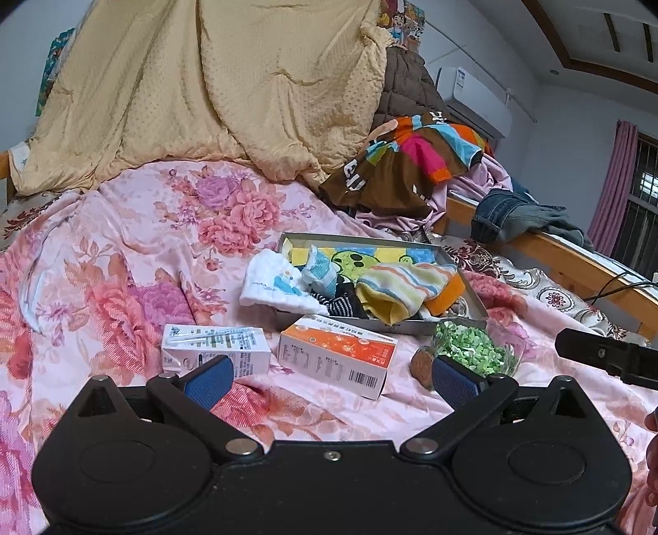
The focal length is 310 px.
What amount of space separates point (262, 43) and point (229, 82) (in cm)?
25.7

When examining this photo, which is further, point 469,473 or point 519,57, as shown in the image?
point 519,57

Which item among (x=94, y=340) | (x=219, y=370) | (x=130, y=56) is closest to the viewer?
(x=219, y=370)

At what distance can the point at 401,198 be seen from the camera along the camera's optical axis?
77.6 centimetres

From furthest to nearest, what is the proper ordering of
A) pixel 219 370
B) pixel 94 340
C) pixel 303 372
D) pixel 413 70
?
pixel 413 70 > pixel 303 372 > pixel 94 340 > pixel 219 370

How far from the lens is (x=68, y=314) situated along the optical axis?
0.207 metres

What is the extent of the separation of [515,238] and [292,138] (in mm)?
770

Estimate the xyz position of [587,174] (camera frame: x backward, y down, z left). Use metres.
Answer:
(-1.985, -1.026, -2.365)

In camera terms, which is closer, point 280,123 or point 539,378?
point 539,378

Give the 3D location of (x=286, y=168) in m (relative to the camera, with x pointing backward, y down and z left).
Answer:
(-0.816, -0.327, 0.131)

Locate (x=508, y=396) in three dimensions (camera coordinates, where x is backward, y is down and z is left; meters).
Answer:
(-0.077, 0.033, -0.052)

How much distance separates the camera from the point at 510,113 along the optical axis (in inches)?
71.56

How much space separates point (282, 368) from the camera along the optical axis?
33.3cm

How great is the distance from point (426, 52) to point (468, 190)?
1.320 meters

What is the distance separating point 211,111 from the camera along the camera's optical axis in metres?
0.818

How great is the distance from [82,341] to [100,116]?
864mm

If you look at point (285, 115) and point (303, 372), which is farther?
point (285, 115)

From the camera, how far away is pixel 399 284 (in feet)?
1.397

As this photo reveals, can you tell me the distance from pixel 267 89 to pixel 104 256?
0.932m

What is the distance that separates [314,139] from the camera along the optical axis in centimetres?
96.2

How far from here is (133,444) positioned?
0.052 meters

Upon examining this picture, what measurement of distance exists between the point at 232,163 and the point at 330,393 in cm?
72.8

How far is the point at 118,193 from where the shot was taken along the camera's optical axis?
56.7 centimetres
